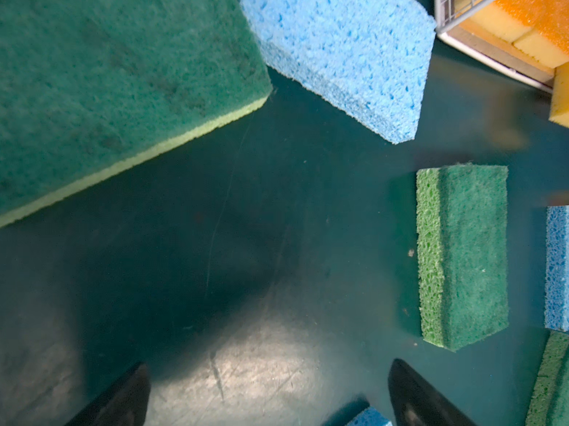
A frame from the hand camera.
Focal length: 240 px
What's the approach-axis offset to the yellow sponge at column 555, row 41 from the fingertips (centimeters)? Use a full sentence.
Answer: Moving straight along its axis, the tool tip reaches the level of the yellow sponge at column 555, row 41 after 14.7 cm.
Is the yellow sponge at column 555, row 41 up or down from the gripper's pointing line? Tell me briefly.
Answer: Move the gripper up.
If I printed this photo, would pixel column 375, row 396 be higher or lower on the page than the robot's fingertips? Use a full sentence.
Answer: In the photo, pixel column 375, row 396 appears lower than the robot's fingertips.
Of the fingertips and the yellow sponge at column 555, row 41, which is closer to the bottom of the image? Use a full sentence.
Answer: The fingertips are nearer the bottom of the image than the yellow sponge at column 555, row 41.
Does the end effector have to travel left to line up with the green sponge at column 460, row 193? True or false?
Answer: False
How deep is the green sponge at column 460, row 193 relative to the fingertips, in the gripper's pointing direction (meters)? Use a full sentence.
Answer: In the gripper's forward direction, the gap from the tips to the green sponge at column 460, row 193 measures 0.083 m.
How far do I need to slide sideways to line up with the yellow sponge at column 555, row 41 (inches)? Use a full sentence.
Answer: I need to move sideways to line up with the yellow sponge at column 555, row 41, and the move is 8.0 in to the right.
